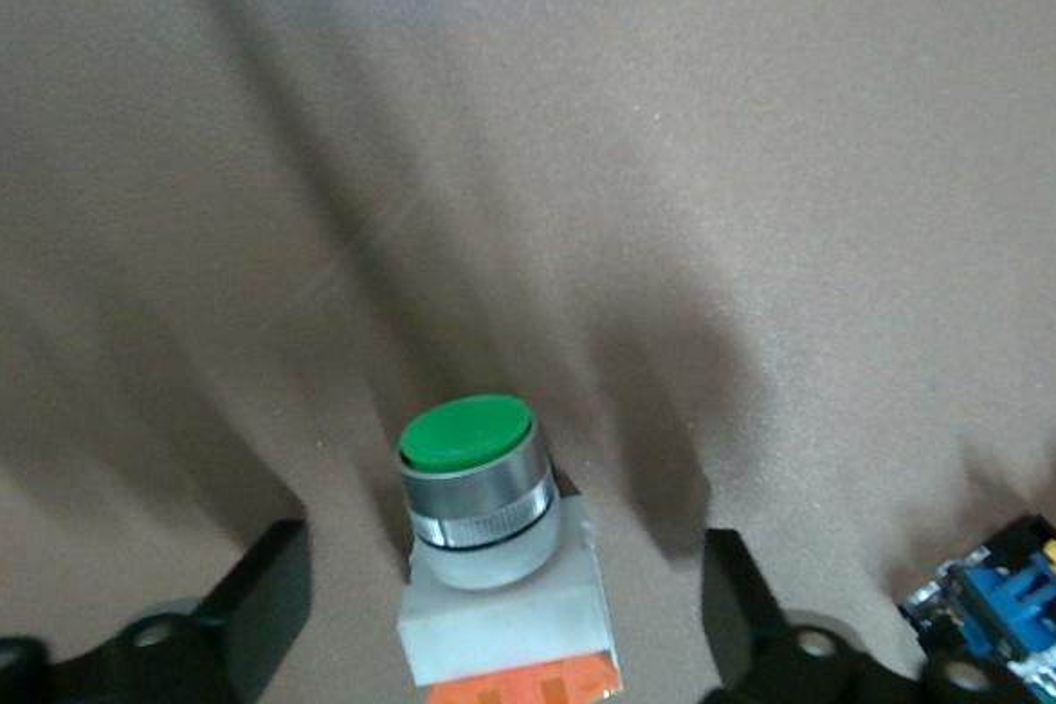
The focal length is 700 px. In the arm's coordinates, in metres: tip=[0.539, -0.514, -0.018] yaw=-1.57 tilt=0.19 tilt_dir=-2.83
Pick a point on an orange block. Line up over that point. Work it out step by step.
Orange block: pixel (543, 697)
Going straight down, the gripper lands at: (507, 572)
Error right in the picture ~ 0.006 m
Error up in the picture ~ 0.001 m
Picture right, in the arm's axes = (cos(yaw), sin(yaw)) = (cos(-1.57), sin(-1.57)) = (0.001, -1.000)
Picture up, in the arm's axes = (-sin(yaw), cos(yaw)) = (1.000, 0.001)
Move = error right * picture right + error up * picture up = 0.006 * (0.001, -1.000) + 0.001 * (1.000, 0.001) = (0.001, -0.006) m
Target = tip + move = (0.539, -0.514) + (0.001, -0.006) = (0.540, -0.520) m
Distance to move = sqrt(0.001**2 + (-0.006)**2) = 0.006 m
Lined up already (within 0.02 m)? 0.006 < 0.02, so yes
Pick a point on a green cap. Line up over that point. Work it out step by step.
Green cap: pixel (464, 434)
Going straight down, the gripper lands at: (507, 572)
Error right in the picture ~ -0.006 m
Error up in the picture ~ 0.050 m
Picture right, in the arm's axes = (cos(yaw), sin(yaw)) = (cos(-1.57), sin(-1.57)) = (0.001, -1.000)
Picture up, in the arm's axes = (-sin(yaw), cos(yaw)) = (1.000, 0.001)
Move = error right * picture right + error up * picture up = -0.006 * (0.001, -1.000) + 0.050 * (1.000, 0.001) = (0.050, 0.006) m
Target = tip + move = (0.539, -0.514) + (0.050, 0.006) = (0.589, -0.508) m
Distance to move = sqrt(0.050**2 + 0.006**2) = 0.050 m
Lined up already (within 0.02 m)? 0.050 >= 0.02, so no
